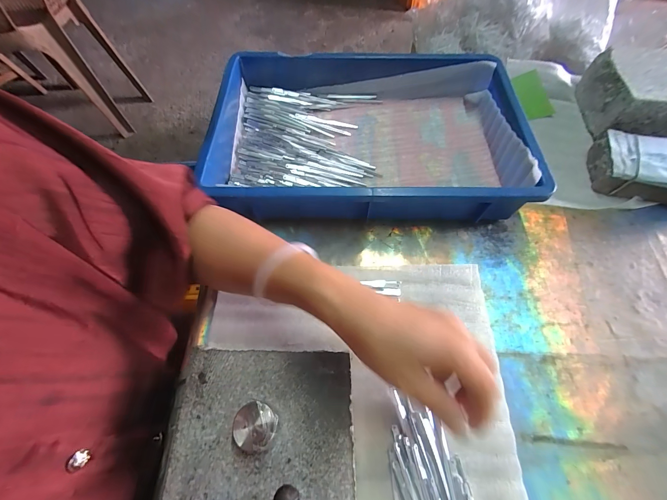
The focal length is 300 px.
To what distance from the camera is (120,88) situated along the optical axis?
4.887ft

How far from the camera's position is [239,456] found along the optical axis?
0.809ft

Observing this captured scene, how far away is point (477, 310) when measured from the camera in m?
0.359

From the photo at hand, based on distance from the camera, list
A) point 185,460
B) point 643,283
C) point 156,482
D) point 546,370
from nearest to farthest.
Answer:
point 185,460 < point 156,482 < point 546,370 < point 643,283

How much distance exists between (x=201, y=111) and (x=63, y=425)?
5.018 ft

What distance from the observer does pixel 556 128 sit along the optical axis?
0.500 m

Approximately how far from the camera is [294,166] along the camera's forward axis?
44.2 cm

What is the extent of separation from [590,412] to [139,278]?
481 mm

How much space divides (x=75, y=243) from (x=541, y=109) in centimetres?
69.1

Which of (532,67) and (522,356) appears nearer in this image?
(522,356)

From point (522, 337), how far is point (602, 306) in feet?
0.366

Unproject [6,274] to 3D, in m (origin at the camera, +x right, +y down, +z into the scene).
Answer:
(-0.204, 0.016, 0.189)

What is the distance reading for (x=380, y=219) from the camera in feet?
1.380

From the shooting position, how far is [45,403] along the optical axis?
0.188 m

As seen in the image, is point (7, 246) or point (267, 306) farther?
point (267, 306)

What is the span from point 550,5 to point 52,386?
122.0cm

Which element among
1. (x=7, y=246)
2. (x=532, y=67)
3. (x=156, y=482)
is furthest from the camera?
(x=532, y=67)

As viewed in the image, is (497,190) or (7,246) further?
(497,190)

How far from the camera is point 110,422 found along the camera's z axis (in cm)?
22.5

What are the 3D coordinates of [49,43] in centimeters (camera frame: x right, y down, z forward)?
(-94.6, -68.9, 100.5)

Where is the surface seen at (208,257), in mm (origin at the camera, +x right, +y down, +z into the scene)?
(-113, 6, 274)

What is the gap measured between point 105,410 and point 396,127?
19.98 inches

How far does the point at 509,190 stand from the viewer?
34.8 centimetres
